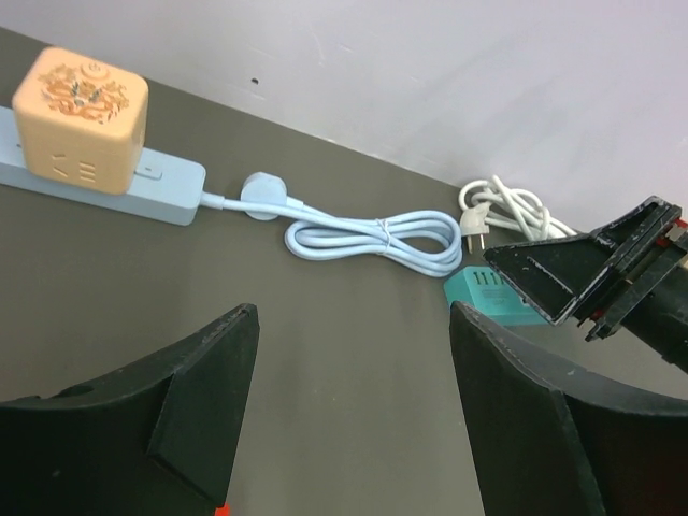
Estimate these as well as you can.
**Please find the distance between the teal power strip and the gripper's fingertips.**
25.7 cm

